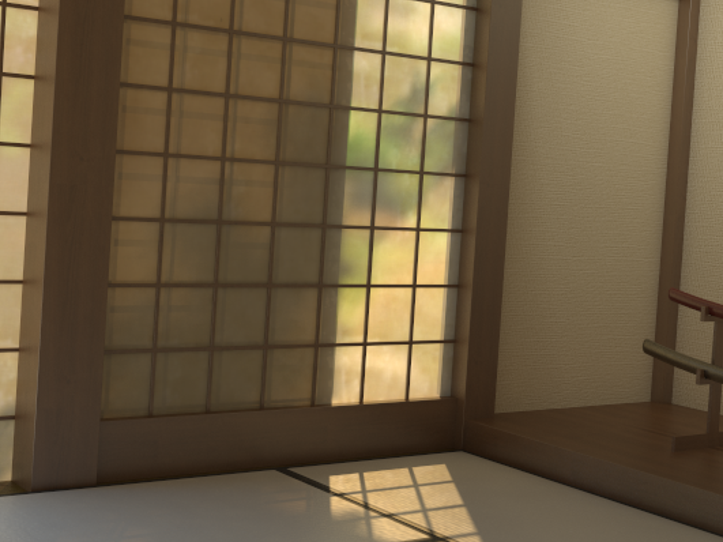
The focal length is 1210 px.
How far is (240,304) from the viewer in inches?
190

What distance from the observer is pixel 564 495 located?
481 cm

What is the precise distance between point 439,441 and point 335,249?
41.0 inches

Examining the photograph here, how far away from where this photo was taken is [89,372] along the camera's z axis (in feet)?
14.2

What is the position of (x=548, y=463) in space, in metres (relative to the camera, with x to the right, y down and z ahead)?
(0.77, 0.79, 5.12)

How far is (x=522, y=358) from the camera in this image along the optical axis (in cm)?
579

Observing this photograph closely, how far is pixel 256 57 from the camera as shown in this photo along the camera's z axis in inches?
187

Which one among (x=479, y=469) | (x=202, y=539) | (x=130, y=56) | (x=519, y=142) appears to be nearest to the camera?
(x=202, y=539)

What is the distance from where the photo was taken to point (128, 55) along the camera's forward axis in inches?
174

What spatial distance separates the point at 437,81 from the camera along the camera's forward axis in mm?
5334

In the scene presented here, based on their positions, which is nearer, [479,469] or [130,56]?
[130,56]

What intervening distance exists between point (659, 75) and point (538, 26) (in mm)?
888

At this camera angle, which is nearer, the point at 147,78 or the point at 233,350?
the point at 147,78

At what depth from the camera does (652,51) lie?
20.2ft

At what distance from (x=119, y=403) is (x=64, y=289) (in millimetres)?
536

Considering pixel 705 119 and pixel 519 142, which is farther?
pixel 705 119

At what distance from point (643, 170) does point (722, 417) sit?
126cm

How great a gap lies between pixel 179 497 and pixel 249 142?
1410mm

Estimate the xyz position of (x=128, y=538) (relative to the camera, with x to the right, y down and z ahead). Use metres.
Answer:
(-0.73, 0.84, 3.80)

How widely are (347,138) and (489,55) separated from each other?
806 millimetres

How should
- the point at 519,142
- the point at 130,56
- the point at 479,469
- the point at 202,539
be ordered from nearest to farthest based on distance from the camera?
the point at 202,539
the point at 130,56
the point at 479,469
the point at 519,142

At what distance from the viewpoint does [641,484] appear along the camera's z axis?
4742mm

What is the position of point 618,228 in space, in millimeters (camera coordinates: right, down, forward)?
(1275, -217, 6119)
